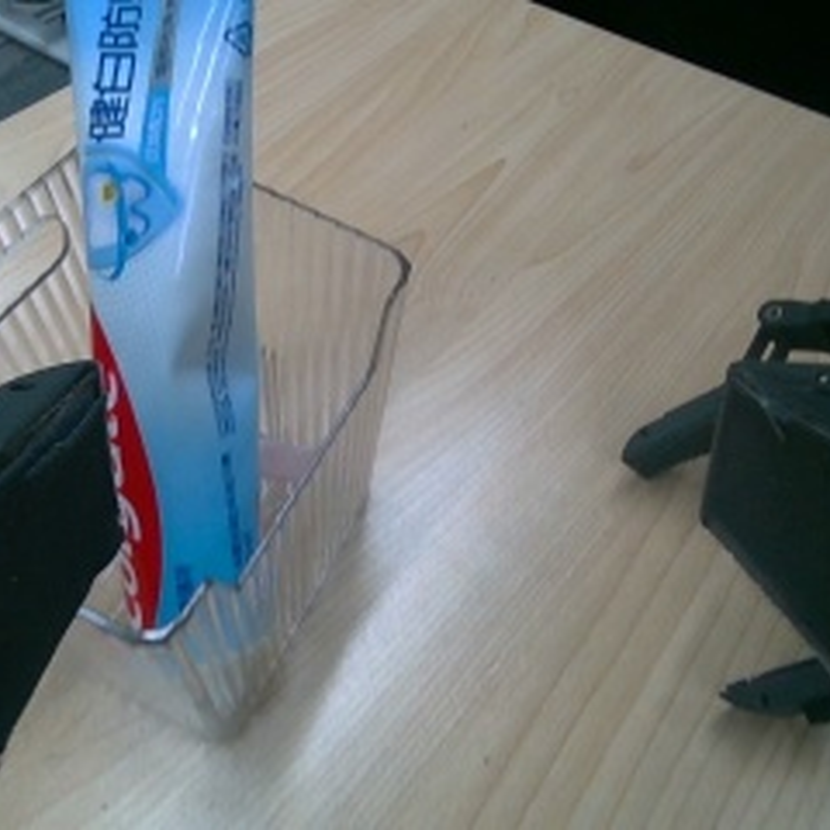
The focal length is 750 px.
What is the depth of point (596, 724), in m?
0.223
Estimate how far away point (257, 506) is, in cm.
20.3
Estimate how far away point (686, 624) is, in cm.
24.2
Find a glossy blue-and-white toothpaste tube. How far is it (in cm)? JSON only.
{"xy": [160, 50], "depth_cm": 16.3}
